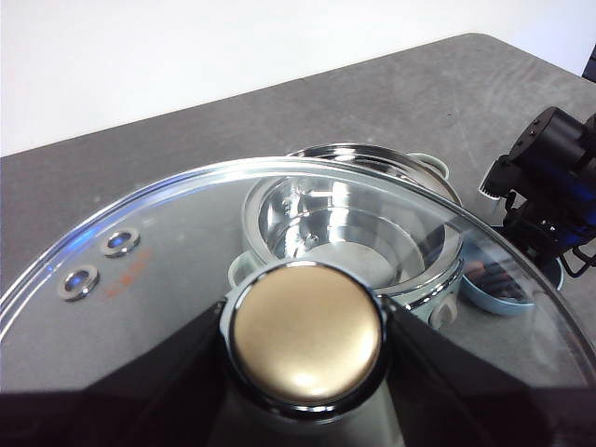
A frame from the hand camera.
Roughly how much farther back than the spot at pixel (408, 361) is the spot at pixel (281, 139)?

Around 27.0 in.

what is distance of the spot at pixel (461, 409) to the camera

Around 3.0 in.

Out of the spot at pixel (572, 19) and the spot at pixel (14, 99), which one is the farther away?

The spot at pixel (572, 19).

